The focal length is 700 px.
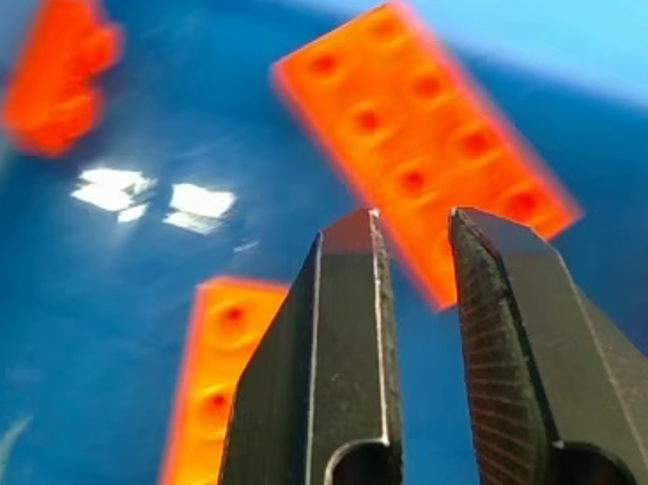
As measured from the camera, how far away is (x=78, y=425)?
0.447ft

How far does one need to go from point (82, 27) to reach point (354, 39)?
61 millimetres

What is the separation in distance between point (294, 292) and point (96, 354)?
0.078 meters

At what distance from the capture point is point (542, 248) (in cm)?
7.9

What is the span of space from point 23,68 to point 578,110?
127 millimetres

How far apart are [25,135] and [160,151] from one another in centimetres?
2.9

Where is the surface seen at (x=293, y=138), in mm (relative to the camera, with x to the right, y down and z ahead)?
(-7, -24, 160)

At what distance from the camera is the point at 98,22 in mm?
159

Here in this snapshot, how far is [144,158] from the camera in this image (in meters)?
0.155

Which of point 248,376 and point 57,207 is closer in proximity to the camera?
point 248,376

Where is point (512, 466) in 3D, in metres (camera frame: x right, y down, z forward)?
(0.018, 0.021, 0.068)

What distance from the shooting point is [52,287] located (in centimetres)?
14.4

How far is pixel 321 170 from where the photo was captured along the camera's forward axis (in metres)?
0.158

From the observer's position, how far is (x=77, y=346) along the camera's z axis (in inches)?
5.56

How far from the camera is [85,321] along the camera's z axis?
14.3cm

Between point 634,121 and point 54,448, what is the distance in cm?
14.7

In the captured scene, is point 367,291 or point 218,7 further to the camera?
point 218,7

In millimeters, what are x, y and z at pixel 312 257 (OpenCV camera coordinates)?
(-1, 2, 81)

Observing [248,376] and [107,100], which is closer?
[248,376]

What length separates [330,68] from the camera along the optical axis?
149 mm

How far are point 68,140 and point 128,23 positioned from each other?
0.033 m
